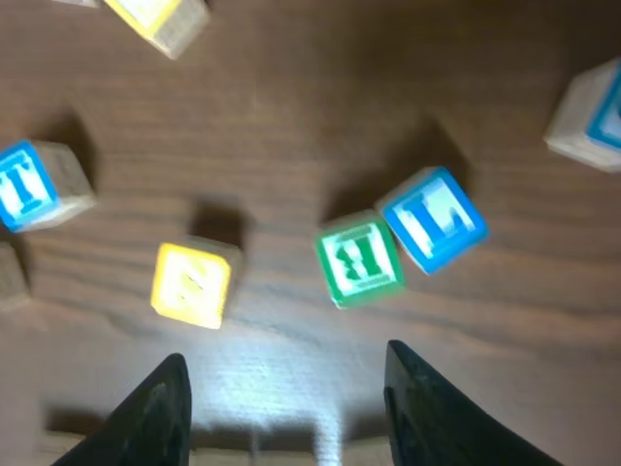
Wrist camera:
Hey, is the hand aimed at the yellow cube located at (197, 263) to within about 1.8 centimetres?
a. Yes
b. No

b

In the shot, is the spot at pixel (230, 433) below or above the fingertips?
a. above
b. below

b

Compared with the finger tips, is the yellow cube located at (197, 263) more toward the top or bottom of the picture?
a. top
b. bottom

a

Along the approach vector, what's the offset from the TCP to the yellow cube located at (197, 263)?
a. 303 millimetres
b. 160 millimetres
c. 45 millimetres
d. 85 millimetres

d

